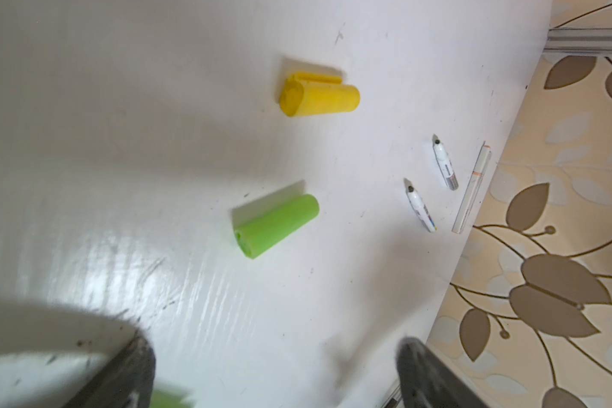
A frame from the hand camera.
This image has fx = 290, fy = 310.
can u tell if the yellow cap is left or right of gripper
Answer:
right
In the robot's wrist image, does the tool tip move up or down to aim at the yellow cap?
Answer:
up
